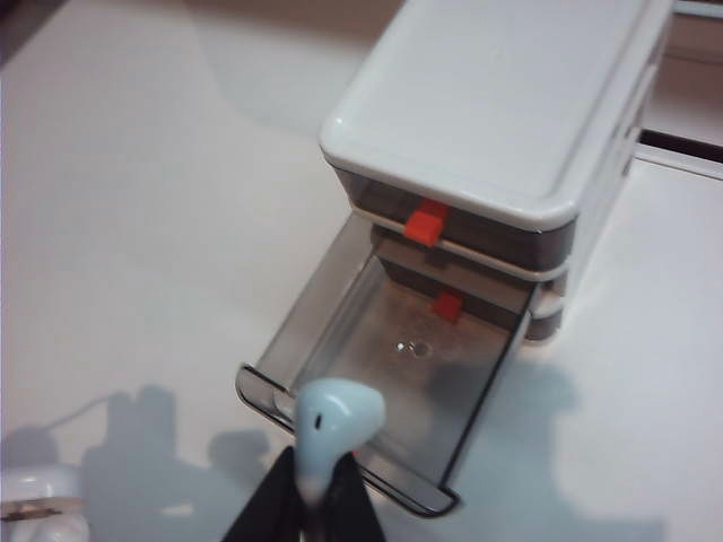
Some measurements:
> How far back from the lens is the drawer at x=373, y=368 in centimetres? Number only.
36.4
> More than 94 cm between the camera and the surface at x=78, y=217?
No
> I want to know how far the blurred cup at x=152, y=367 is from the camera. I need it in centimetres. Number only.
Blurred cup not found
